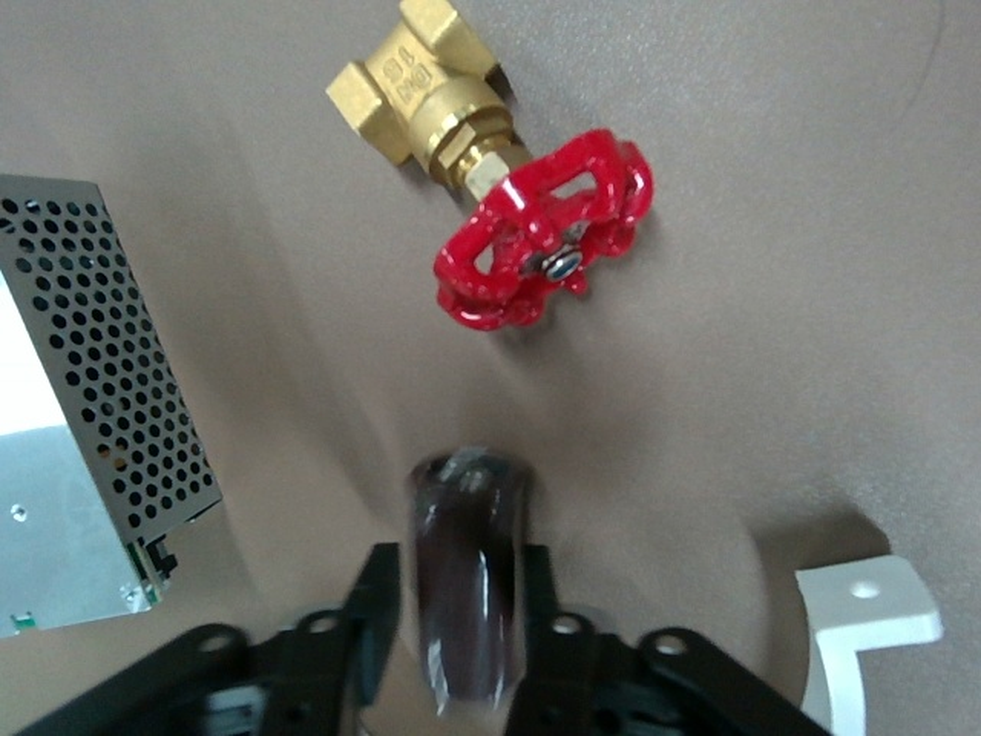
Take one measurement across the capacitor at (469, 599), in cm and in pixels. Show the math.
Physical span ≈ 6.4 cm
Edge pixels: (469, 448), (469, 701)
Apparent span = 701 - 448 = 253 px
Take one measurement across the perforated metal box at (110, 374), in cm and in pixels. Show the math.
Physical span ≈ 11.8 cm
Edge pixels: (110, 220), (110, 615)
Apparent span = 615 - 220 = 395 px
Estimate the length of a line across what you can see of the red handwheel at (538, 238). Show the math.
Physical span ≈ 5.0 cm
Edge pixels: (452, 316), (638, 149)
Apparent span = √((638 - 452)² + (316 - 149)²) = 250 px
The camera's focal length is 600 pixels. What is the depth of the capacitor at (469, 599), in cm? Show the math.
Distance = focal length · physical span / apparent span = 600 · 6.4 / 253 = 15.2 cm
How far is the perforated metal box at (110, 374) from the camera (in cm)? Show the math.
Distance = focal length · physical span / apparent span = 600 · 11.8 / 395 = 17.9 cm
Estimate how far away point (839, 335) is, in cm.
14.1
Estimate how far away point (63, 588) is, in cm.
16.9
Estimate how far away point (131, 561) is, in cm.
16.1
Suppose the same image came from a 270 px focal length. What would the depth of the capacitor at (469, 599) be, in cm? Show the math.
Distance = focal length · physical span / apparent span = 270 · 6.4 / 253 = 6.8 cm
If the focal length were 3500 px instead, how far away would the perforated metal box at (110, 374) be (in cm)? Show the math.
Distance = focal length · physical span / apparent span = 3500 · 11.8 / 395 = 104.6 cm
